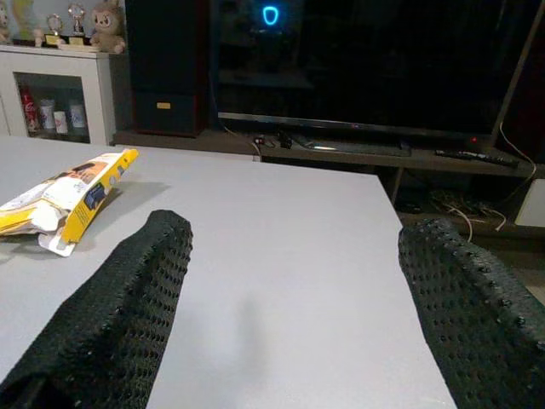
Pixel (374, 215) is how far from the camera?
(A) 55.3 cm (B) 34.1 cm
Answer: (A)
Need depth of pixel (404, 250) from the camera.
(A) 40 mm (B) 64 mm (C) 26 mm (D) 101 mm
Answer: (D)
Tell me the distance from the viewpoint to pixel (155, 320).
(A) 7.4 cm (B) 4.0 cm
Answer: (A)
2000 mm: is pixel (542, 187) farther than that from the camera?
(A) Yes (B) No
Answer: (B)
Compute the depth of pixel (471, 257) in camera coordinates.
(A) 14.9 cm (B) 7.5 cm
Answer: (B)
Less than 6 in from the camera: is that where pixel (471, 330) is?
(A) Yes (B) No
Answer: (A)
